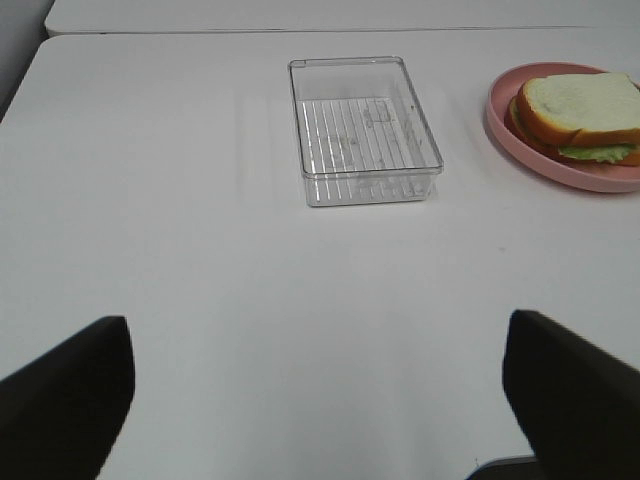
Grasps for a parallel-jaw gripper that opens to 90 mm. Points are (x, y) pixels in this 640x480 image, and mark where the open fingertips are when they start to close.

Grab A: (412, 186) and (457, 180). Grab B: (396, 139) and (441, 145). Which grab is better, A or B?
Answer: B

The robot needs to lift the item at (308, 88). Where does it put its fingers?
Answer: [[391, 132], [439, 137]]

